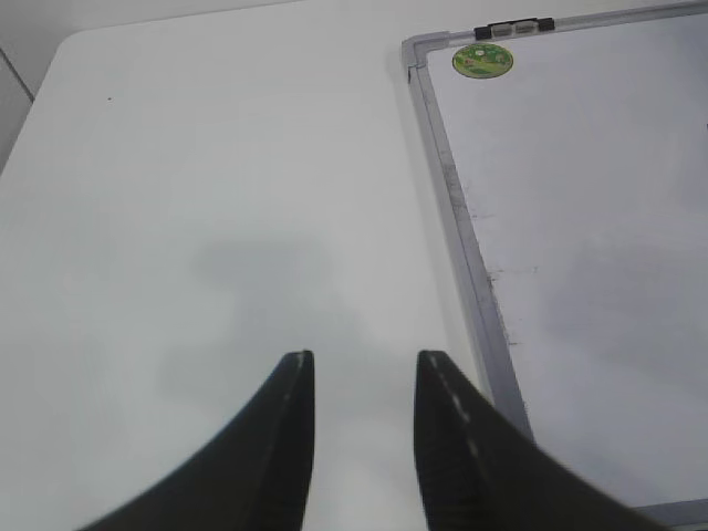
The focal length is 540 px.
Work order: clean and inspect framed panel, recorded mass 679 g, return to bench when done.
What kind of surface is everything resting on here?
Everything is resting on a smooth white surface.
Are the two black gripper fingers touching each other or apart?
Apart
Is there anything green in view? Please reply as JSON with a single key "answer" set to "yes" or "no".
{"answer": "yes"}
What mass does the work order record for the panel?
679 g
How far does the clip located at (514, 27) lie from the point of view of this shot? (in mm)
It's 566 mm away.
